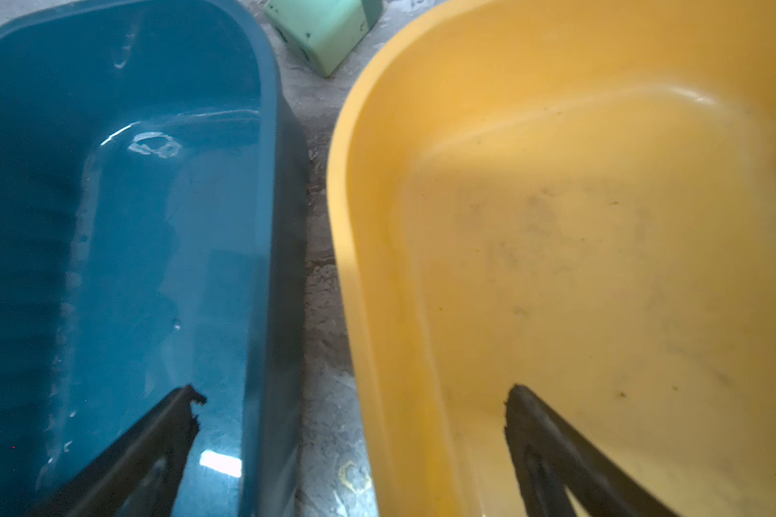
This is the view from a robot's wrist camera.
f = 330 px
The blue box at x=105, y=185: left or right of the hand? left
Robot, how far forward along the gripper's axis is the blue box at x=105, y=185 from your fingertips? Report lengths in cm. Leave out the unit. 12.2
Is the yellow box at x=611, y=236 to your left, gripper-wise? No.
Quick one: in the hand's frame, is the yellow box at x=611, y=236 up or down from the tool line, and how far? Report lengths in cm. up: 2.5
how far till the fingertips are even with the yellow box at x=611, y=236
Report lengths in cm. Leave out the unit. 5.2
